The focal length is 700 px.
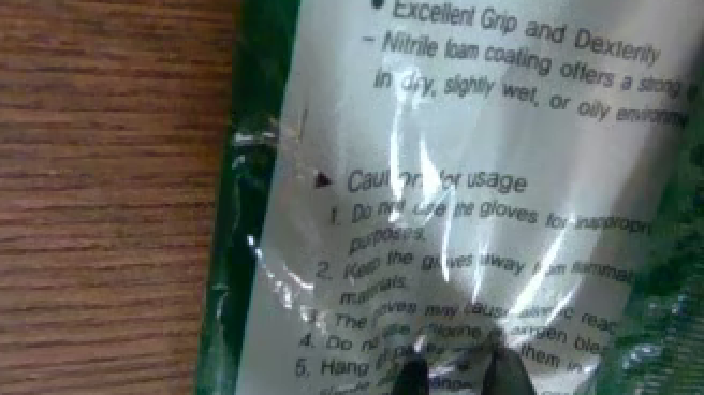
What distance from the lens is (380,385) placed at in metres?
0.09

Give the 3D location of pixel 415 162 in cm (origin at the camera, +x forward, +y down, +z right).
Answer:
(7.8, -0.4, 0.7)

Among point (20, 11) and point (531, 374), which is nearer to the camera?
point (20, 11)

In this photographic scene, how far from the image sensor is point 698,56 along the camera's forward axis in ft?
0.27

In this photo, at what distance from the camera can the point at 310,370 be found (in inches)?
3.42

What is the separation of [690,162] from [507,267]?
0.092 feet

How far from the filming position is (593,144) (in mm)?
85

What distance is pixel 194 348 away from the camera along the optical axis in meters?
0.09

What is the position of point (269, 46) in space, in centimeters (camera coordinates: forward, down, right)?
(7.2, -1.5, -0.8)

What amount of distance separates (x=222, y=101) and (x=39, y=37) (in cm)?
1.8

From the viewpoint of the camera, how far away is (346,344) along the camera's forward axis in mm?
86

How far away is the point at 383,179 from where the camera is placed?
0.08 m

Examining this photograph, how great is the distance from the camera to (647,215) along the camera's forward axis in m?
0.09

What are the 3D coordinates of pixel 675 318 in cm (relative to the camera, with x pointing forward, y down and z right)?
(9.3, 1.7, 4.5)

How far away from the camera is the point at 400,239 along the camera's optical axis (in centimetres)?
8.2

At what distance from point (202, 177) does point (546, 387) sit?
55 millimetres

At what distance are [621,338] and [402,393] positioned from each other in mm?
35

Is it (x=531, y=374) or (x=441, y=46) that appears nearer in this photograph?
(x=441, y=46)

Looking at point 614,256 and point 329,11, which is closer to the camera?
point 329,11
